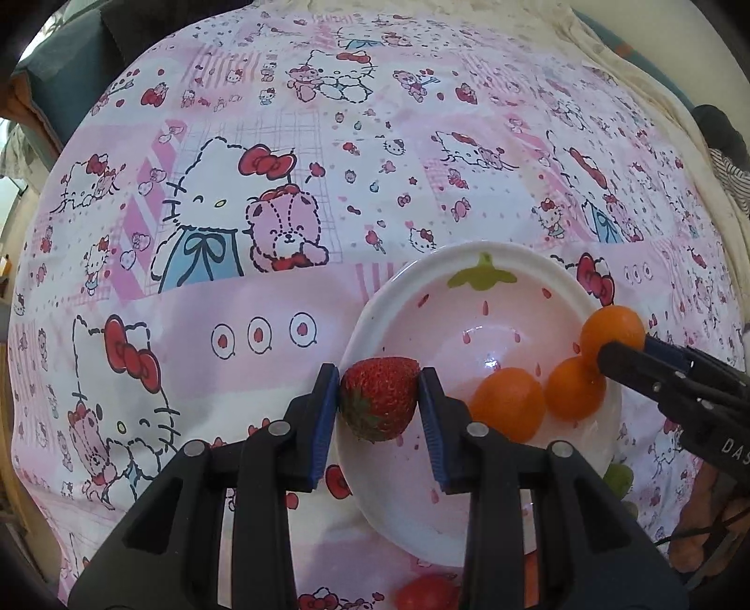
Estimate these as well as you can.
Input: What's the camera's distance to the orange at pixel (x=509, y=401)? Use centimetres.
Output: 12.7 centimetres
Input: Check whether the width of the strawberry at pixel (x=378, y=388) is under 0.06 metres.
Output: Yes
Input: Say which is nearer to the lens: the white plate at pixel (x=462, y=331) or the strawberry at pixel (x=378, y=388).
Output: The strawberry
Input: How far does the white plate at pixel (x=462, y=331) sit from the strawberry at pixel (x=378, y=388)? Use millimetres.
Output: 88 millimetres
